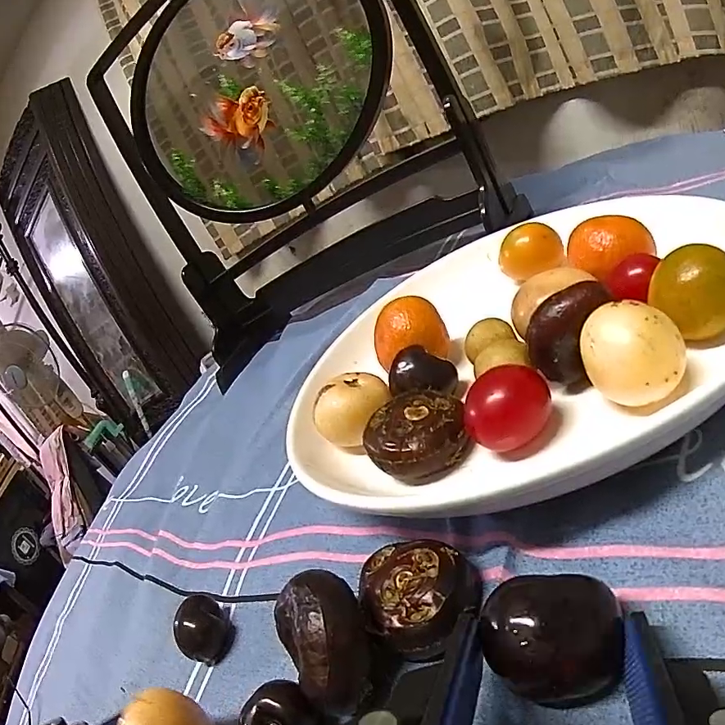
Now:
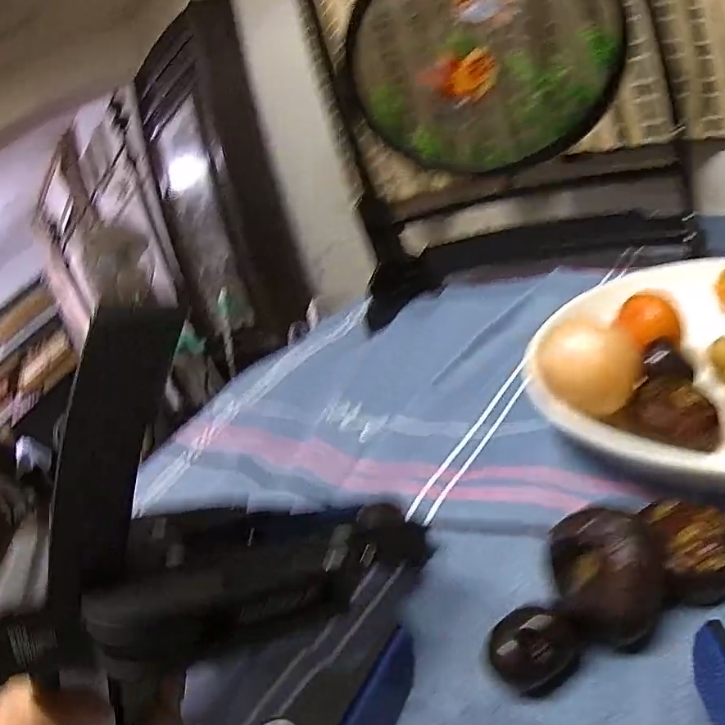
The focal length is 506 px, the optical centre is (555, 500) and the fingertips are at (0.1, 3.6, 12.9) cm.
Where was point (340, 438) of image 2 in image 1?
[182, 521]
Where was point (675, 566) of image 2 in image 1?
[382, 624]
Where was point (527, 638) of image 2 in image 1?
[264, 719]
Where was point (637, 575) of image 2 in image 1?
[327, 646]
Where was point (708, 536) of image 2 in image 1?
[416, 581]
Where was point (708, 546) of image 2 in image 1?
[411, 597]
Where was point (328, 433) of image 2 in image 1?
[175, 519]
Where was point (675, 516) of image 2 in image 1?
[387, 565]
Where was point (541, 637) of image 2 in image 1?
[274, 717]
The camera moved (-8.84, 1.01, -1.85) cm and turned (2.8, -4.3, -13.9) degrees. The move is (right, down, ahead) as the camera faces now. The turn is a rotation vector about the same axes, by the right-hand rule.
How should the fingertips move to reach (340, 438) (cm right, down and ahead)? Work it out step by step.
In image 1: (182, 521)
Lens distortion: too large to triangulate
Depth by eye ~ 31.6 cm
Right of the camera ~ -14.5 cm
Down from the camera ~ -4.2 cm
From the fingertips = (right, down, depth) - fingertips = (-14.5, -4.2, 31.6) - (0.1, 3.6, 12.9) = (-14.6, -7.8, 18.7) cm
Between the fingers? no
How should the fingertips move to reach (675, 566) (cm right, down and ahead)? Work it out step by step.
In image 1: (382, 624)
Lens distortion: small
With the camera's turn undone = (382, 624) rotated by (-2.8, 4.3, 13.9) degrees = (394, 607)
Parallax in x = 394 - 675 = -281 px
Pixels from centre = 394 - 555 = -161 px
Depth = (focal length * move right - pixels from centre * move ahead) / parallax = (506 * (-8.84) - (-161) * (-1.85)) / (-281) = (-4473.04 - 297.85) / (-281) = -4770.89 / (-281) = 17.0 cm
Right of the camera = (x - centre x) * depth / focal length = (675 - 555) * 17.0 / 506 = 4.0 cm
Down from the camera = (y - centre y) * depth / focal length = (566 - 500) * 17.0 / 506 = 2.2 cm
From the fingertips = (right, down, depth) - fingertips = (4.0, 2.2, 17.0) - (0.1, 3.6, 12.9) = (3.9, -1.4, 4.1) cm
Between the fingers? no
